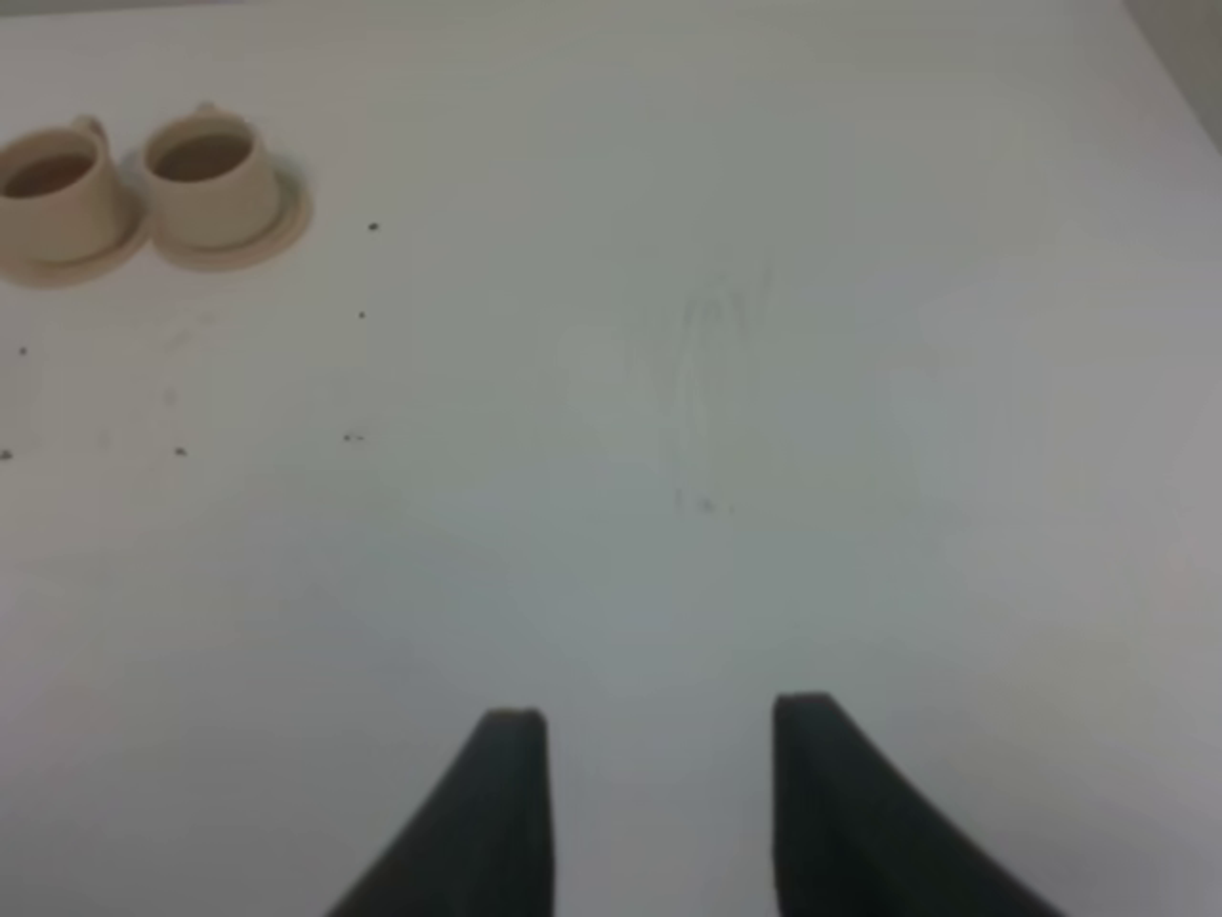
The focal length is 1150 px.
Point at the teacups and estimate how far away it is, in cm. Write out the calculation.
Position in the image: (201, 170)
Edges: (162, 127), (258, 258)
Size in the image = √((258 - 162)² + (258 - 127)²) = 162 px
Real size ≈ 7.0 cm
Distance from the camera = focal length × real size / size in the image = 1150 × 7.0 / 162 = 49.7 cm
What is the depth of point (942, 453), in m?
0.434
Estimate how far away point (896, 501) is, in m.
0.421
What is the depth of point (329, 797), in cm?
36.0
